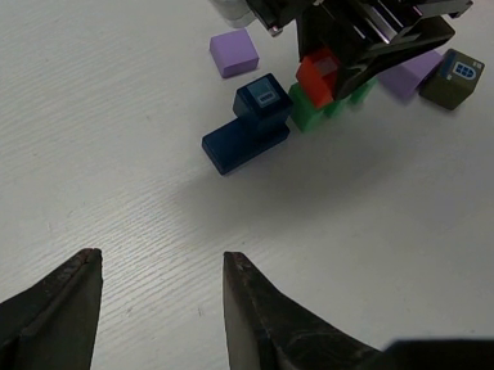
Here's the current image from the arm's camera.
Q: If I'm looking into the lens and want the green block seen at (306, 116) moved next to the cube seen at (458, 75), do I move it to my right or left?
1: left 2: right
A: 1
Q: If the purple block seen at (234, 53) were turned to face away from the cube seen at (458, 75), which way would it face in the image, right or left?
1: left 2: right
A: 1
